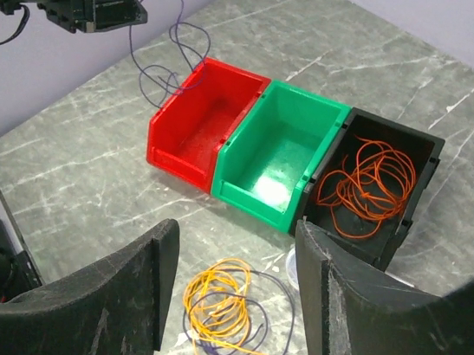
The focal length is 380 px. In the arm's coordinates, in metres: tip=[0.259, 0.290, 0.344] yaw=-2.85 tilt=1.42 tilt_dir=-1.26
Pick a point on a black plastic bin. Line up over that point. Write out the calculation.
Black plastic bin: pixel (418, 146)
Spot straight below the gripper: (285, 347)
Error right in the picture ≈ 0.180 m
Error up in the picture ≈ 0.220 m
Picture right, in the arm's axes = (cos(yaw), sin(yaw)) = (cos(-2.85), sin(-2.85)) = (-0.958, -0.287)
Picture up, in the arm's axes = (-sin(yaw), cos(yaw)) = (0.287, -0.958)
Move = error right × picture right + error up × picture up = 0.180 × (-0.958, -0.287) + 0.220 × (0.287, -0.958) = (-0.109, -0.262) m
New position = tip + move = (0.259, 0.290) + (-0.109, -0.262) = (0.150, 0.028) m
Distance to move = √((-0.109)² + (-0.262)²) = 0.284 m
Lined up before moving (within 0.02 m)? 0.284 ≥ 0.02, so no
